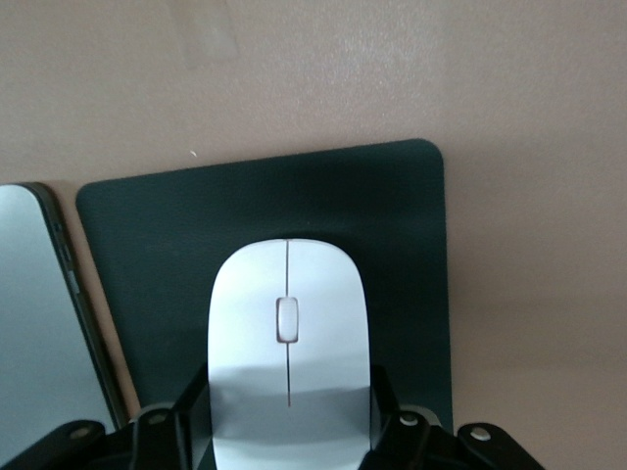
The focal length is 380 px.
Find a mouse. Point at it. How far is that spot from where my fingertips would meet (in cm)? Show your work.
Where the fingertips would meet: at (292, 382), depth ≈ 16.4 cm
Mouse: at (288, 347), depth ≈ 13.0 cm
Ahead = object depth - fingertip depth = 13.0 - 16.4 = -3.4 cm
Right of the fingertips ≈ 0.1 cm
Down from the fingertips ≈ -2.5 cm
Straight-line distance = sqrt(ahead^2 + right^2 + down^2) = sqrt((-3.4)^2 + 0.1^2 + (-2.5)^2) = 4.2 cm
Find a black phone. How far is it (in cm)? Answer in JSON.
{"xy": [57, 377], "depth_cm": 18.8}
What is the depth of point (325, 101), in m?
0.152
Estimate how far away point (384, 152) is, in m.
0.154
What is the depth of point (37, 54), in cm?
15.3
